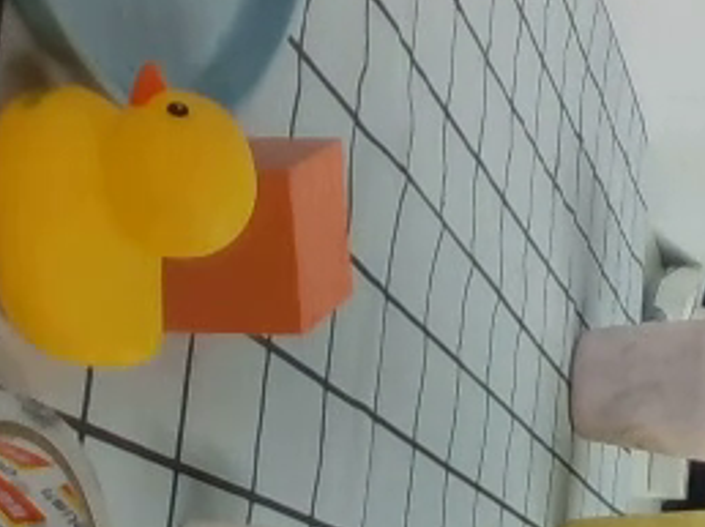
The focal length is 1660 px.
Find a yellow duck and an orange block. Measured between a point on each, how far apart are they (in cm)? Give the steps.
Yellow duck: at (99, 189), depth ≈ 29.4 cm
Orange block: at (282, 277), depth ≈ 35.4 cm
Offset in the image plane ≈ 2.6 cm
Depth offset = 35.4 − 29.4 = 6.0 cm
Straight-line distance = √(offset in the image plane² + depth offset²) = √(2.6² + 6.0²) = 6.5 cm
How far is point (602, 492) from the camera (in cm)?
96.4
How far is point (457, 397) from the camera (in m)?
0.631
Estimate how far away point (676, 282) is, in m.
1.303
